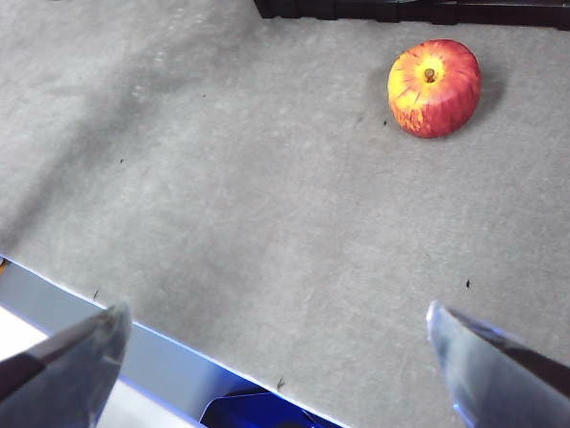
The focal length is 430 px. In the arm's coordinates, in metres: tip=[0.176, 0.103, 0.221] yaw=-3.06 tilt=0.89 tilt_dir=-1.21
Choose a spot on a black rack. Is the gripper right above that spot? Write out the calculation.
Black rack: at (550, 13)
Spot straight below the gripper: (373, 395)
Offset right in the image ≈ 0.179 m
Offset up in the image ≈ 0.297 m
Image right, in the arm's axes = (cos(yaw), sin(yaw)) = (cos(-3.06), sin(-3.06)) = (-0.997, -0.082)
Image up, in the arm's axes = (-sin(yaw), cos(yaw)) = (0.082, -0.997)
Move = offset right * image right + offset up * image up = 0.179 * (-0.997, -0.082) + 0.297 * (0.082, -0.997) = (-0.154, -0.311) m
Goal = tip + move = (0.176, 0.103) + (-0.154, -0.311) = (0.022, -0.208) m
Distance to move = sqrt((-0.154)^2 + (-0.311)^2) = 0.347 m
Lined up (within 0.02 m)? 0.347 >= 0.02, so no
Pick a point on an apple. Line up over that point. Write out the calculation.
Apple: at (434, 77)
Spot straight below the gripper: (373, 395)
Offset right in the image ≈ 0.073 m
Offset up in the image ≈ 0.218 m
Image right, in the arm's axes = (cos(yaw), sin(yaw)) = (cos(-3.06), sin(-3.06)) = (-0.997, -0.082)
Image up, in the arm's axes = (-sin(yaw), cos(yaw)) = (0.082, -0.997)
Move = offset right * image right + offset up * image up = 0.073 * (-0.997, -0.082) + 0.218 * (0.082, -0.997) = (-0.055, -0.223) m
Goal = tip + move = (0.176, 0.103) + (-0.055, -0.223) = (0.121, -0.120) m
Distance to move = sqrt((-0.055)^2 + (-0.223)^2) = 0.230 m
Lined up to begin with (within 0.02 m)? 0.230 >= 0.02, so no
